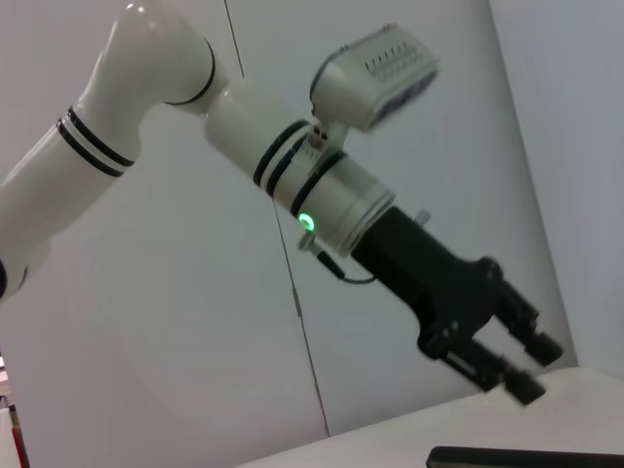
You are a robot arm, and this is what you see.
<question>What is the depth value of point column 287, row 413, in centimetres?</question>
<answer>Its depth is about 82 centimetres.</answer>
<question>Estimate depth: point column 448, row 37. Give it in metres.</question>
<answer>About 0.84 metres.</answer>
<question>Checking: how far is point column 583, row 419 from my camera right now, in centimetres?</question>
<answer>Around 66 centimetres.</answer>
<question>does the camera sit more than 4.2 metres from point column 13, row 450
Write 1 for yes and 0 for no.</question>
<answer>0</answer>
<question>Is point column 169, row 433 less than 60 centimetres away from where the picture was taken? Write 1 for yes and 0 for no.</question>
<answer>0</answer>
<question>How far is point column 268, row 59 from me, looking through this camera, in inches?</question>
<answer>Around 32 inches.</answer>
